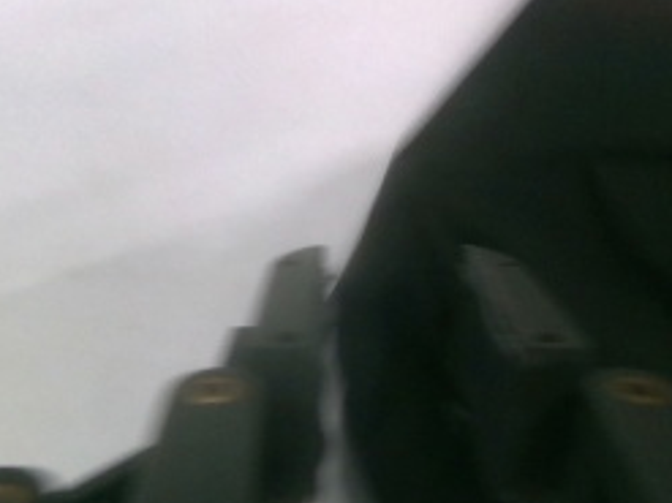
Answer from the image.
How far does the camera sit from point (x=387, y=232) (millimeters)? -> Approximately 139 millimeters.
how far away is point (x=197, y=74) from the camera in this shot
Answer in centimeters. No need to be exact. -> Approximately 15 centimeters.
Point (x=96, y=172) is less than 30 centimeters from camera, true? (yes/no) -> Yes.
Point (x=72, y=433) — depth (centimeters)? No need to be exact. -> Approximately 11 centimeters.
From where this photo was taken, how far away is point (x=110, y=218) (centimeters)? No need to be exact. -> Approximately 13 centimeters.
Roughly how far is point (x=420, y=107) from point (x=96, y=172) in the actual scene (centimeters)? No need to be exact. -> Approximately 9 centimeters.
